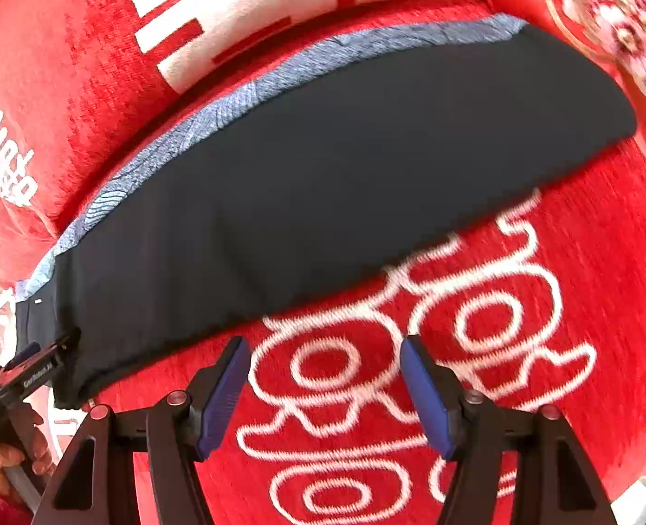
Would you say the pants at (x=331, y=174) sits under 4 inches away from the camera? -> no
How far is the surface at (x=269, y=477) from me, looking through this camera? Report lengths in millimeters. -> Somewhere near 174 millimeters.
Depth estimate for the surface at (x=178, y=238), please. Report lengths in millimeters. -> About 210 millimeters from the camera.
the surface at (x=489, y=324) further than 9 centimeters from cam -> yes
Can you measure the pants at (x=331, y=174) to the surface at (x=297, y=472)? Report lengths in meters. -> That's roughly 0.219 meters.
